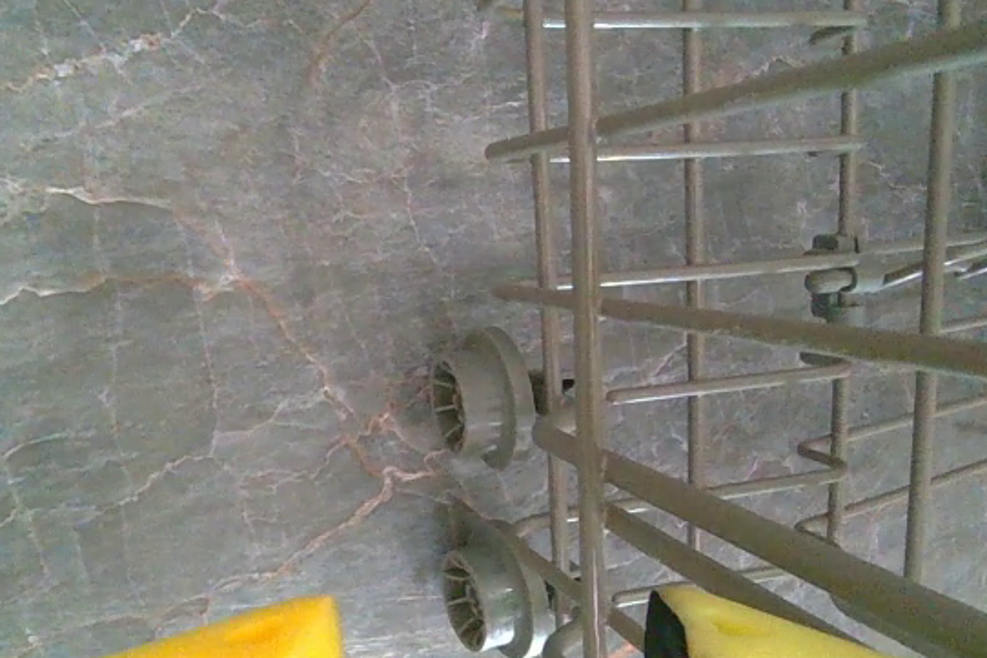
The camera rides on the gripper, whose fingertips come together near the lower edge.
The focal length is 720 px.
what's the forward distance to the rack wheel at pixel column 481, row 387 from the fingertips along the gripper's pointing direction
(in cm) Number only.
8

